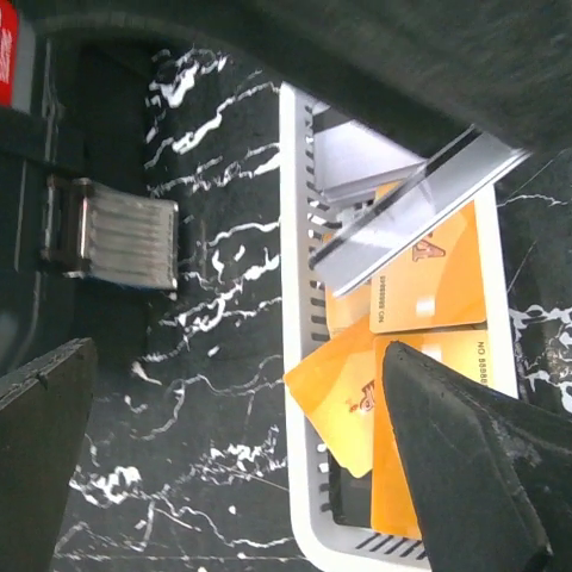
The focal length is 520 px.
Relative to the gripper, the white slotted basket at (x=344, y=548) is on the right.
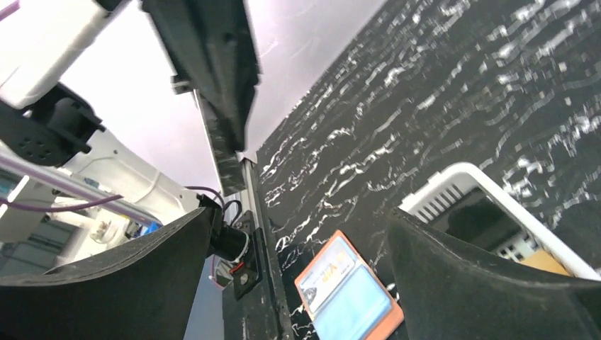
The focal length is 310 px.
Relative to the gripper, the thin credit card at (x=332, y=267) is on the right.
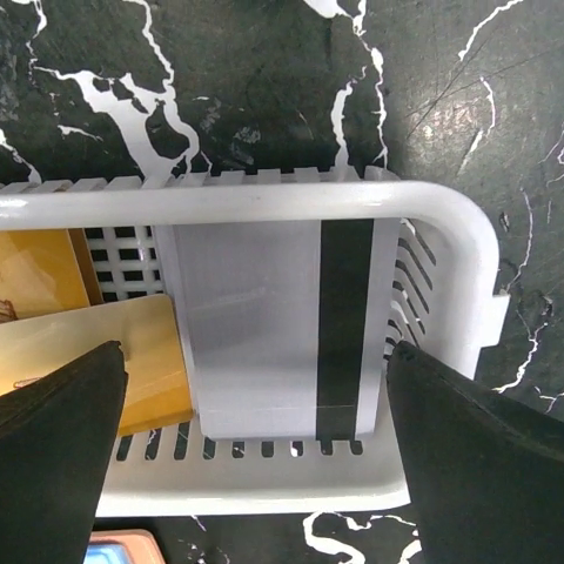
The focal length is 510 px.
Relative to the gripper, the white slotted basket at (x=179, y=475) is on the left.
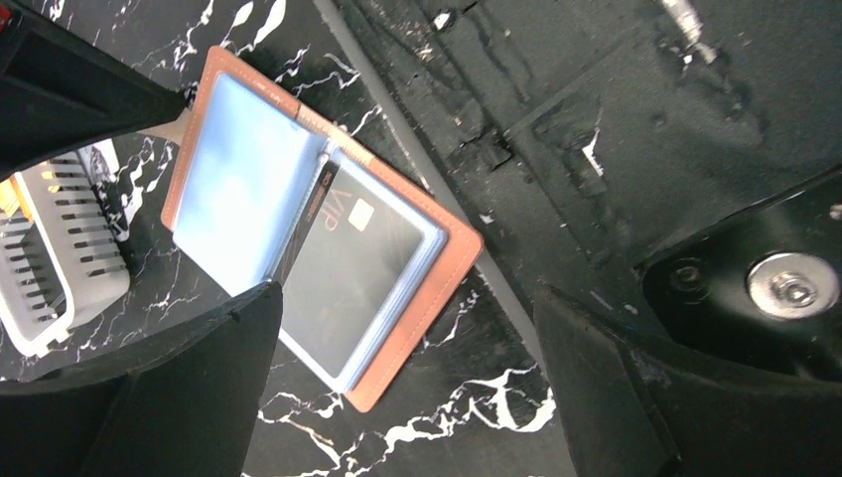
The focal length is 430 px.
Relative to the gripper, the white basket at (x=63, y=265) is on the left.
